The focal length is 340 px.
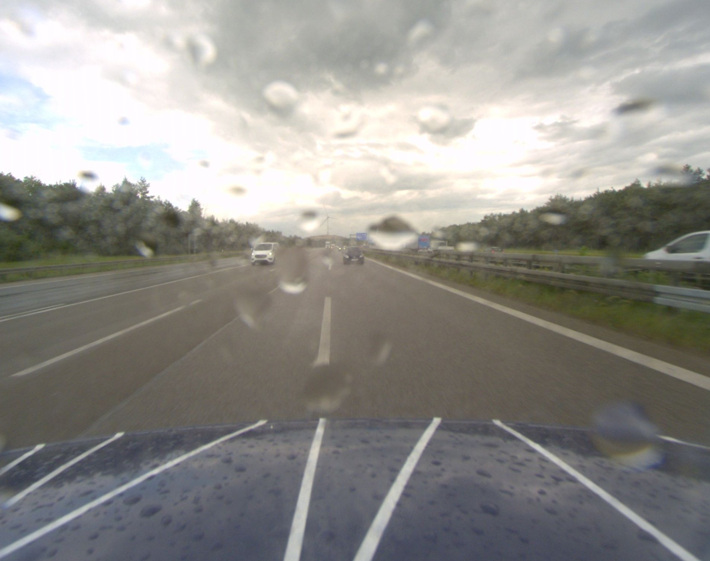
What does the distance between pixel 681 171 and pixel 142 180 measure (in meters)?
88.6

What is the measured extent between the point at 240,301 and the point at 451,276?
854cm

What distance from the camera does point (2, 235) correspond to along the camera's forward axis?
27010 millimetres

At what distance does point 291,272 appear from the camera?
20.4 m

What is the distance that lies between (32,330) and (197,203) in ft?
218

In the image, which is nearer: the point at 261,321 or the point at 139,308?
the point at 261,321

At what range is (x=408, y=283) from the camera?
1430cm

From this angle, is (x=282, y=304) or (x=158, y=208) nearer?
(x=282, y=304)

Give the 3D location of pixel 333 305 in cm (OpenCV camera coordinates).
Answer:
(-64, 65, 932)

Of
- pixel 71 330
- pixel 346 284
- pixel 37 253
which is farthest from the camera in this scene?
pixel 37 253

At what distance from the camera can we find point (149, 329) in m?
6.89

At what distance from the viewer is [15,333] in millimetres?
6671

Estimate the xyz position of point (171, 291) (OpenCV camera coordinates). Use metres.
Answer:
(-7.37, 0.42, 12.93)

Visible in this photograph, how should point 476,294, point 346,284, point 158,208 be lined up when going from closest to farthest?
1. point 476,294
2. point 346,284
3. point 158,208

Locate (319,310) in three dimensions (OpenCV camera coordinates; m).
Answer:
(-0.97, 0.74, 8.64)

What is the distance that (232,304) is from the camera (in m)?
9.64

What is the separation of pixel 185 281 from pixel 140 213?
3817 centimetres

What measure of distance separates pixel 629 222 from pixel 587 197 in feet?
43.0

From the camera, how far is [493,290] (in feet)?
35.2

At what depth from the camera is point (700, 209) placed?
155 feet

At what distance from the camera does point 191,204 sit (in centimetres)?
6682

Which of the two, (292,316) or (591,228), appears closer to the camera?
(292,316)

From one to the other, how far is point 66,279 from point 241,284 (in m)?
13.2
